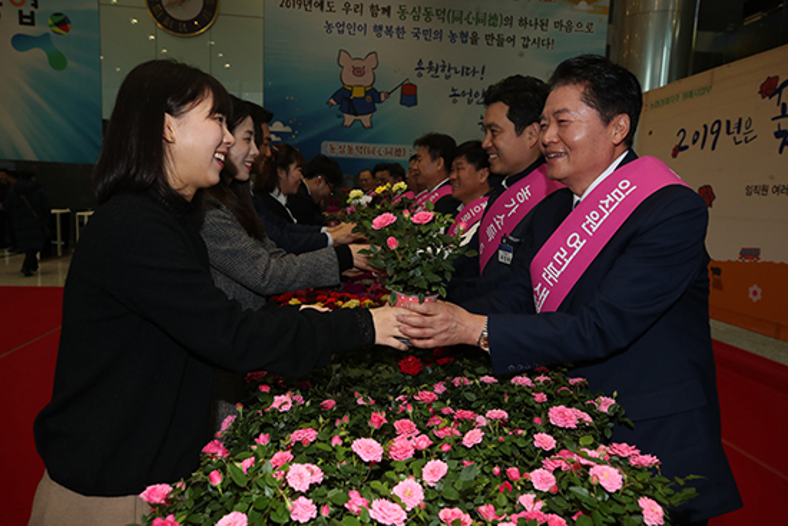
How much jaw opening does the pink sash located at (593, 228) require in meters? 0.09
closer one? the woman in gray coat located at (255, 250) / the pink sash located at (593, 228) pink sash
I'm curious how long the flower pot located at (409, 298) is. Answer in meters. 0.09
I'd like to know the width of the pink rose bouquet located at (413, 250). Answer in meters. 0.19
Not the length, the width: how wide is the woman in gray coat located at (255, 250) in meters? 0.35
Estimate depth: the flower pot located at (409, 298). Answer in meters. 1.34
